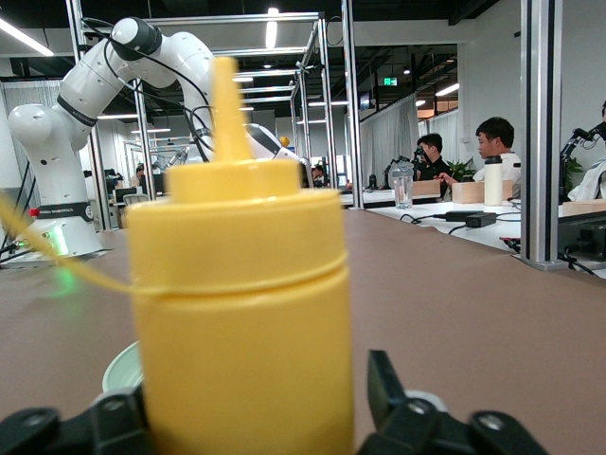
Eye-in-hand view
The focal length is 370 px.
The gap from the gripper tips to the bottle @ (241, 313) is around 3.7in.
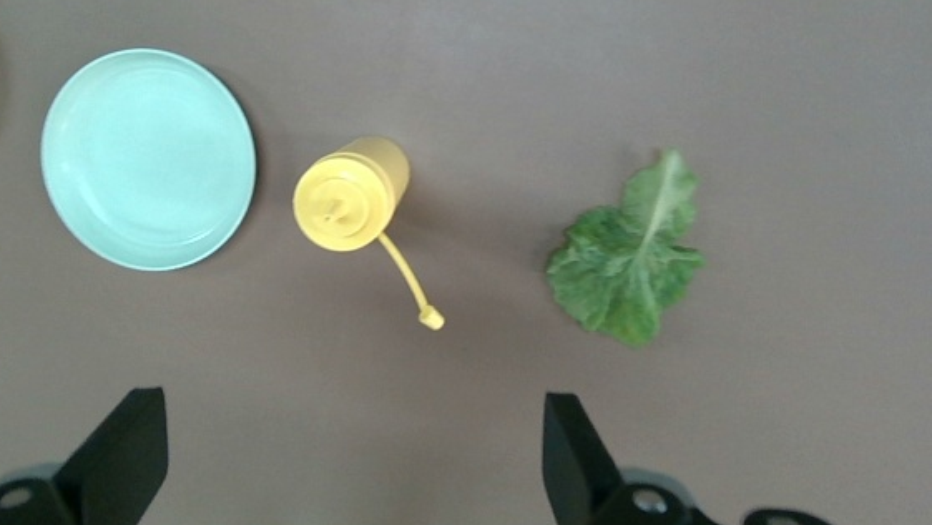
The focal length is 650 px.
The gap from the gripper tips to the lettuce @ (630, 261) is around 17.0in.
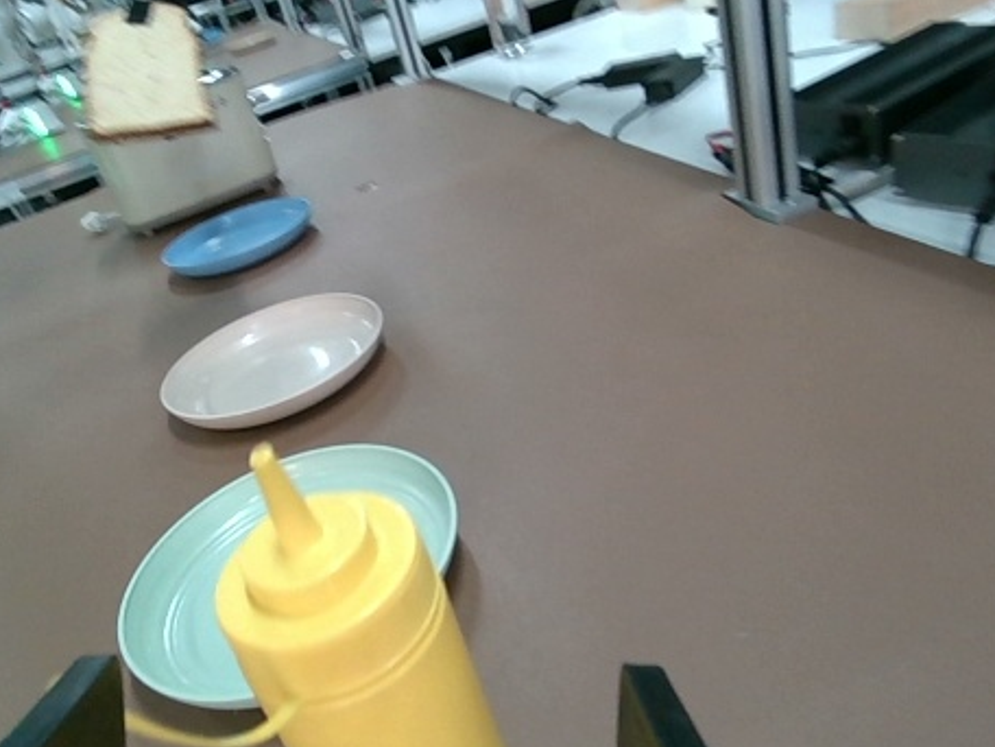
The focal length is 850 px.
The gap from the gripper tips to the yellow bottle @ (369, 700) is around 2.6in.
